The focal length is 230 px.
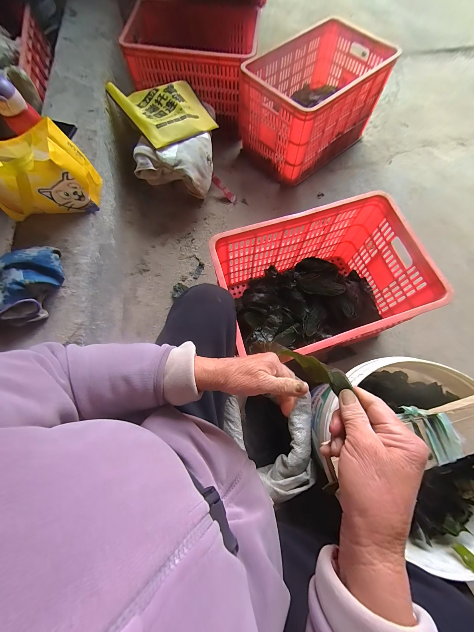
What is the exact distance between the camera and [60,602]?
9.9 centimetres

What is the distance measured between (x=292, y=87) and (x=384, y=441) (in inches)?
57.87

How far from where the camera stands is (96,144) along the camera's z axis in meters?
0.764

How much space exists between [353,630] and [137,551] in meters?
0.149

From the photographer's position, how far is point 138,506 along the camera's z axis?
14.8 centimetres

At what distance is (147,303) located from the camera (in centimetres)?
84.2

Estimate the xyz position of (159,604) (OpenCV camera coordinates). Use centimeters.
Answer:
(-4.0, 14.9, 11.9)

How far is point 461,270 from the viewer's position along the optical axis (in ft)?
2.762

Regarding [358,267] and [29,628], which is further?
[358,267]

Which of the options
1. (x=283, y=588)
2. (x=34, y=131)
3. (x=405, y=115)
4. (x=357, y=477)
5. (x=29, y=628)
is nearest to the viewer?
(x=29, y=628)

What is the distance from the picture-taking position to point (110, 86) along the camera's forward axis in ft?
2.774

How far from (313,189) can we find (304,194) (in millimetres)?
51

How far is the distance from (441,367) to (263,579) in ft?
1.416

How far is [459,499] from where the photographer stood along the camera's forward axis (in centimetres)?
38.4

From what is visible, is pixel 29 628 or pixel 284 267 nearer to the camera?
pixel 29 628

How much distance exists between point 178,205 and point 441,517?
1.190 metres

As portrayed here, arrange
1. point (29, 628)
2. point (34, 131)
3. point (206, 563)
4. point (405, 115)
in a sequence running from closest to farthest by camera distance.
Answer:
1. point (29, 628)
2. point (206, 563)
3. point (34, 131)
4. point (405, 115)

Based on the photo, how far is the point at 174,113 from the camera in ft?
2.899

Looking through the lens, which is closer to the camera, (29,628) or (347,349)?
(29,628)

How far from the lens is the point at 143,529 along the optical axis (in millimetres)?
138

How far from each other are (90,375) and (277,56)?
1355mm

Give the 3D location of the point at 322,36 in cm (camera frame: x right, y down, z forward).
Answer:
(36.7, -120.5, 98.8)

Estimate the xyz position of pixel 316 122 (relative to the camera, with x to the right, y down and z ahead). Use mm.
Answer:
(287, -693, 822)
